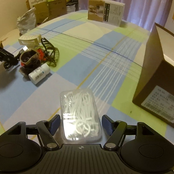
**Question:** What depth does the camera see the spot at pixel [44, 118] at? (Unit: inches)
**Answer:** 6.4 inches

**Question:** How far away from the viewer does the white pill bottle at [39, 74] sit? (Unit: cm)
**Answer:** 19.4 centimeters

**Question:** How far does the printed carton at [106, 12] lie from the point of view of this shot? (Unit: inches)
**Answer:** 15.8 inches

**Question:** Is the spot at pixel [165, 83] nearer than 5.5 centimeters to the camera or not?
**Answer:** no

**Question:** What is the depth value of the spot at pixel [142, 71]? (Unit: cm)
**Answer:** 24.1 centimeters

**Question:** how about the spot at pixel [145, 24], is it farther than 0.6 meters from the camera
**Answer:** yes

